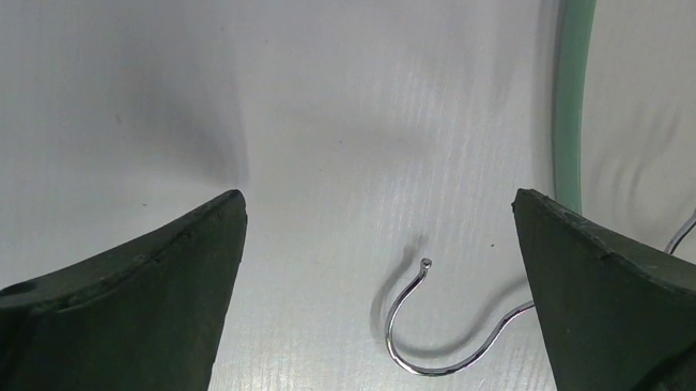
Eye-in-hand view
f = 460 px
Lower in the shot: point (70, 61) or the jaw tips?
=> the jaw tips
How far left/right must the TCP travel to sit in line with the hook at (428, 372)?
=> right 2.0 cm
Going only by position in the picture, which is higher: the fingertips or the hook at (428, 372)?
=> the fingertips
